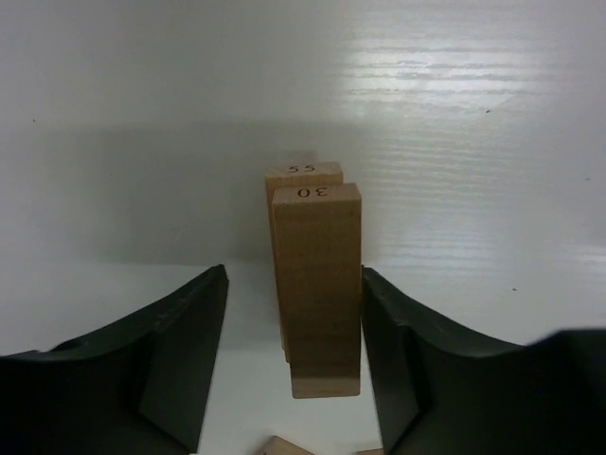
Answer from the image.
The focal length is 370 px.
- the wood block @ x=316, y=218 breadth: 1.0 in
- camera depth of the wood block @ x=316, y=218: 4.0 in
